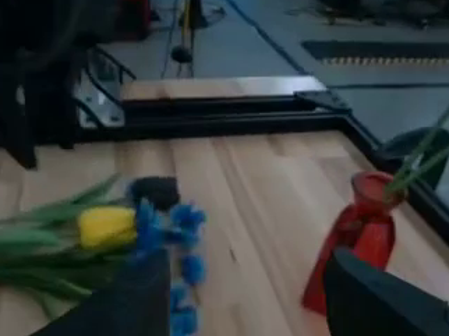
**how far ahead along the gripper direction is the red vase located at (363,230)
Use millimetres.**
About 181 millimetres.

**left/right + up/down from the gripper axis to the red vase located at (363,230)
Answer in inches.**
Right by 3.7 inches, down by 3.0 inches.

